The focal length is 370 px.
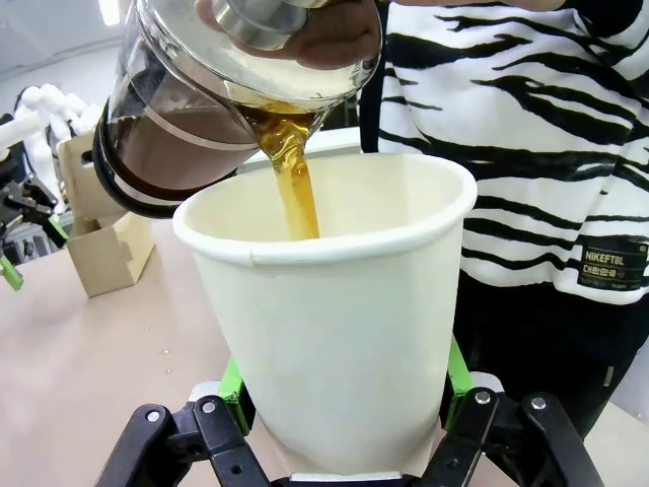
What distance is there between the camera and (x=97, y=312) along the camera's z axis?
16.24 inches

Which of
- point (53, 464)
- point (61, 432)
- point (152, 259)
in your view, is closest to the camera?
point (53, 464)

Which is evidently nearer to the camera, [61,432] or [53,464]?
[53,464]

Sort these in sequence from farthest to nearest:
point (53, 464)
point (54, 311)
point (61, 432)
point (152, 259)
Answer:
1. point (152, 259)
2. point (54, 311)
3. point (61, 432)
4. point (53, 464)

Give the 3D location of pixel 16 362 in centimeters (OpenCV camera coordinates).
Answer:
(-37.0, 13.3, 31.5)

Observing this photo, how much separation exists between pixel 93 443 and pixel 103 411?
38mm

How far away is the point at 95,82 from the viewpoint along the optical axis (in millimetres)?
4785

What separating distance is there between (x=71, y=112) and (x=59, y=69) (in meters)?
4.395

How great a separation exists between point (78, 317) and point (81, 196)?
0.629ft

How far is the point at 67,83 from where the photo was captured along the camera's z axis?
4538 mm

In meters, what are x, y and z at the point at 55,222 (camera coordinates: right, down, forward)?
(-0.334, -0.036, 0.370)

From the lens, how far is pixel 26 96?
4.442 feet

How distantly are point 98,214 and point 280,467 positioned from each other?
0.477m

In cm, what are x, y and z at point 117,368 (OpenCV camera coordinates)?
(-20.4, 11.5, 31.0)

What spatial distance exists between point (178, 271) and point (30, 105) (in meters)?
1.811

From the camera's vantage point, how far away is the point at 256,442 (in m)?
0.232

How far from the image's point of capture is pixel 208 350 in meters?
0.333

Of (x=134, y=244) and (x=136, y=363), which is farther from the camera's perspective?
(x=134, y=244)

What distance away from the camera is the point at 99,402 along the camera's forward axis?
0.267 metres

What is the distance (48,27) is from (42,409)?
4.999 m

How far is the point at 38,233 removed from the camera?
5.116ft

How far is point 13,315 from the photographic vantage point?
1.375 ft

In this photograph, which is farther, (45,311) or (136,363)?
(45,311)
